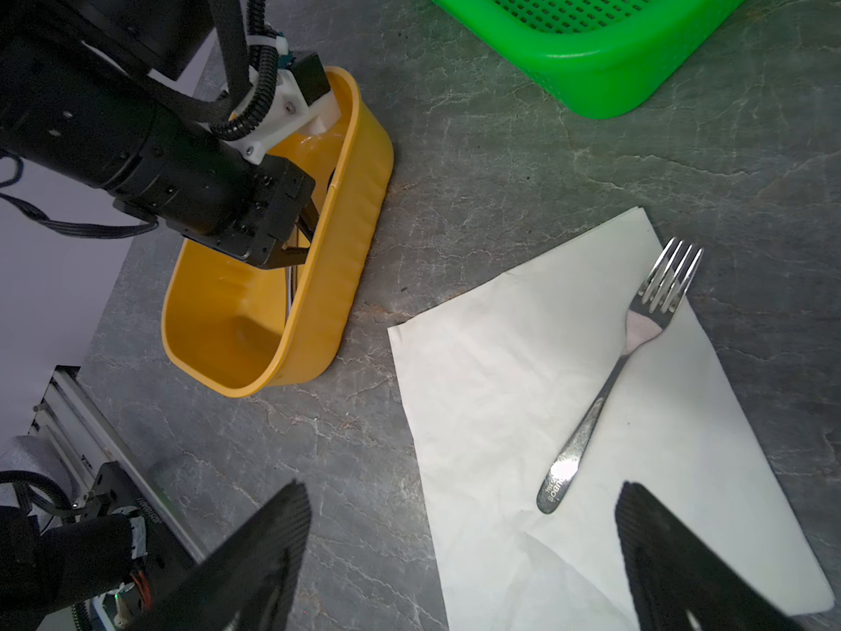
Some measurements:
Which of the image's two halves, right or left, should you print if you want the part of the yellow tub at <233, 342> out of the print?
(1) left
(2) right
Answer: 2
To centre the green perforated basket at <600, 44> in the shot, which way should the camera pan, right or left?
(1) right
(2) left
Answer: 1
